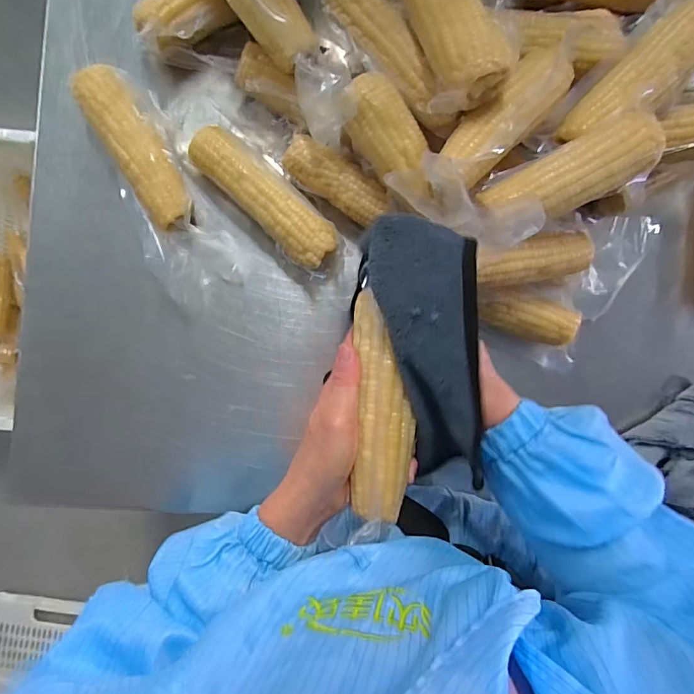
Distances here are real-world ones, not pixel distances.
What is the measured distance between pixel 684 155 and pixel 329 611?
0.502 m

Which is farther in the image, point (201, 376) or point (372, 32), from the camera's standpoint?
point (201, 376)

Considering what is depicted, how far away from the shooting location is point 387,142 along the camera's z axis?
38.0 centimetres

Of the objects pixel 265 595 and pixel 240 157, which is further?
pixel 240 157

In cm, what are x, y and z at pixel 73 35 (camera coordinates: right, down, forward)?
(-27.2, -30.9, 44.4)

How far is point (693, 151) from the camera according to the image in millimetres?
422

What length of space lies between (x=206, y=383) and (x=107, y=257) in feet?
0.524

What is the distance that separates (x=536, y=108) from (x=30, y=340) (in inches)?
20.02

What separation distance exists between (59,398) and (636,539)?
1.674ft

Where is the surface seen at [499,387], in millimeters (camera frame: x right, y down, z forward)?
(102, 27, 298)

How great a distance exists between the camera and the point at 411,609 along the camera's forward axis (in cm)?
24.4

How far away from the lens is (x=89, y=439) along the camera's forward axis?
456mm

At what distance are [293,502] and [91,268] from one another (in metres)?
0.314

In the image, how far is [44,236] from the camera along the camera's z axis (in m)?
0.434

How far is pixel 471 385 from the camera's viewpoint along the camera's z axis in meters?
0.283

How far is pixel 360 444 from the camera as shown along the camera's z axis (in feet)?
1.035

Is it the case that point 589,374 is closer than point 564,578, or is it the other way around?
point 564,578

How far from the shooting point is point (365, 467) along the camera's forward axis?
0.313m

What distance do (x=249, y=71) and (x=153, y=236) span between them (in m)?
0.175

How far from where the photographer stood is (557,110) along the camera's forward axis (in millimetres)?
397

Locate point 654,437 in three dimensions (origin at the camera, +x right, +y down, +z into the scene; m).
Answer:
(0.332, 0.098, 0.479)

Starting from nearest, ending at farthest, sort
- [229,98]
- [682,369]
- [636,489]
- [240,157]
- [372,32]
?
[636,489] → [372,32] → [240,157] → [229,98] → [682,369]

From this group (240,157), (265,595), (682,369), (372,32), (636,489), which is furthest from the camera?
(682,369)
